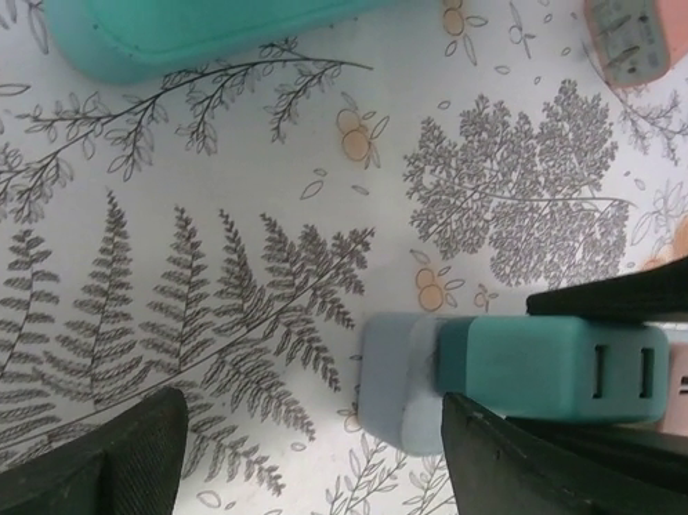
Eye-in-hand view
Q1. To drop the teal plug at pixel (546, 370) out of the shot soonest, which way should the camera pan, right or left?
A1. Left.

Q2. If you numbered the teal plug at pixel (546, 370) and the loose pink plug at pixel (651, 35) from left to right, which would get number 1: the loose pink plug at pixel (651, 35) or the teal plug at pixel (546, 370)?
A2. The teal plug.

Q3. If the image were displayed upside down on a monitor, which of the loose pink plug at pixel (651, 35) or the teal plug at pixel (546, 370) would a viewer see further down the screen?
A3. The loose pink plug.

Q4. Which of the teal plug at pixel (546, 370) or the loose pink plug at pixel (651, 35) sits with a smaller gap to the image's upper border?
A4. The loose pink plug.

